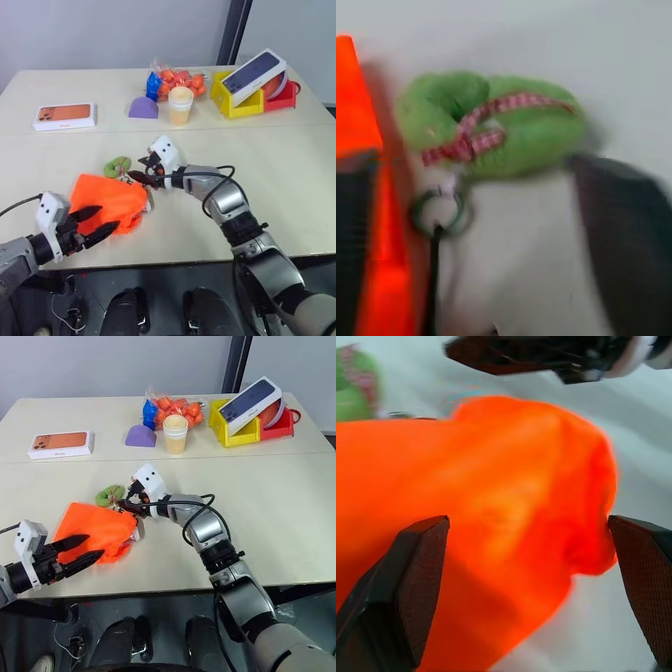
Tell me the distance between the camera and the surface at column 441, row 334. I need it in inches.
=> 5.3 inches
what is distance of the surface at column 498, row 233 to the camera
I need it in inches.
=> 6.2 inches
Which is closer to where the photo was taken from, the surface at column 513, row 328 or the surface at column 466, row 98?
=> the surface at column 513, row 328
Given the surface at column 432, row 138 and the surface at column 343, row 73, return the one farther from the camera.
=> the surface at column 343, row 73
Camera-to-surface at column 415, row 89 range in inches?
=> 6.8 inches
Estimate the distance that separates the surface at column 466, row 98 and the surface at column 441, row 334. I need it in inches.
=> 3.6 inches
